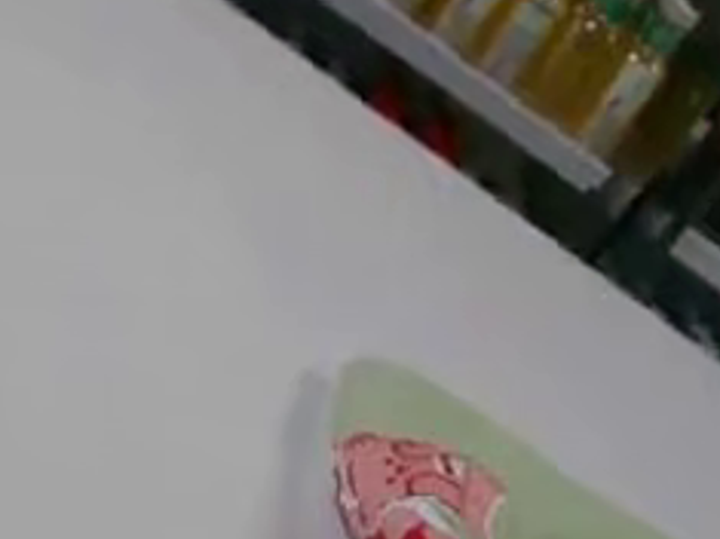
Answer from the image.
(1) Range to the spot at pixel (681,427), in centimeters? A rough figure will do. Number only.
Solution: 47
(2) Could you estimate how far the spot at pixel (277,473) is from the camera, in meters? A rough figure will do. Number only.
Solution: 0.28
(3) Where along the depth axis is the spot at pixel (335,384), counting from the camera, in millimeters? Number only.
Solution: 328
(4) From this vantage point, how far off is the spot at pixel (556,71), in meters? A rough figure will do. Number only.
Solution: 1.25
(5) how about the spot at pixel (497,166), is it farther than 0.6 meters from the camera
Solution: yes
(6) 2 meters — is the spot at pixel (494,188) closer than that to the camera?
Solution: yes
